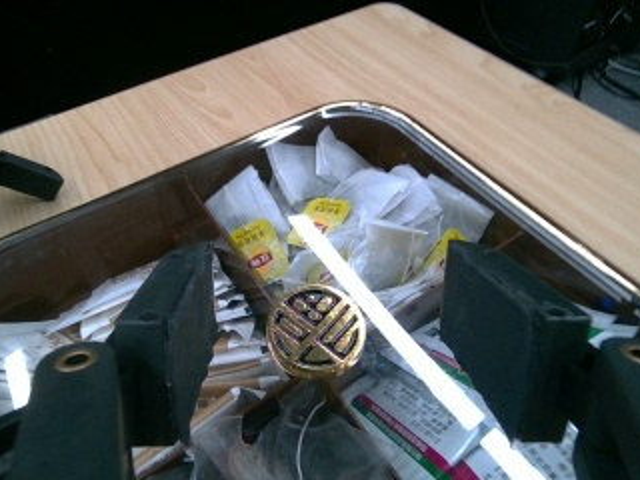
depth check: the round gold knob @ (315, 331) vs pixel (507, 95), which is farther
pixel (507, 95)
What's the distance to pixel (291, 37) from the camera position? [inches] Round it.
17 in
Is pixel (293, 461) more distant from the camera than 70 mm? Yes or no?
yes
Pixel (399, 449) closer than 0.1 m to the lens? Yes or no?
no
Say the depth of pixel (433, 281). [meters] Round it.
0.19 m
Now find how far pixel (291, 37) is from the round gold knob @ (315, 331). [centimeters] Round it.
38 cm
